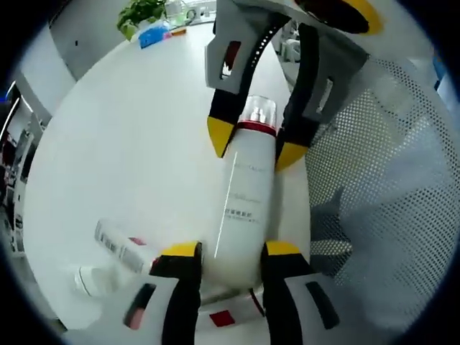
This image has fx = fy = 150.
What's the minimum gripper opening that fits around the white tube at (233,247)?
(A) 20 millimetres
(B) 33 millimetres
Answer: B
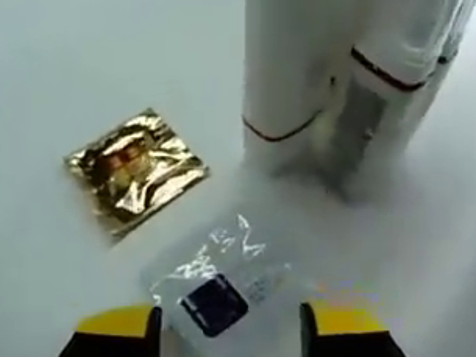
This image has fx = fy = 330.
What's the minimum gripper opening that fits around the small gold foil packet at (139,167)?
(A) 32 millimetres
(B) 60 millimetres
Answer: B
